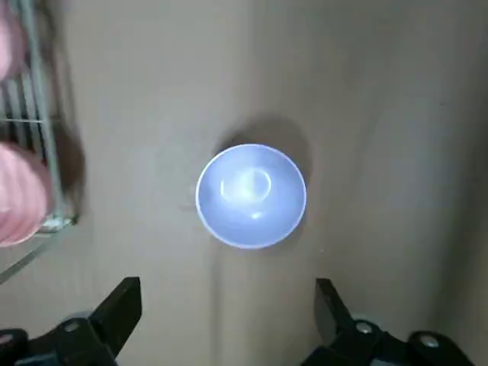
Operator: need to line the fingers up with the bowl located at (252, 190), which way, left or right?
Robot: right
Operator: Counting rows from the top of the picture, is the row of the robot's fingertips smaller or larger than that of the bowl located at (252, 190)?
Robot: Larger
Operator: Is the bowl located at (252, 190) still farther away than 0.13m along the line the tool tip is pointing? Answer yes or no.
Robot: Yes
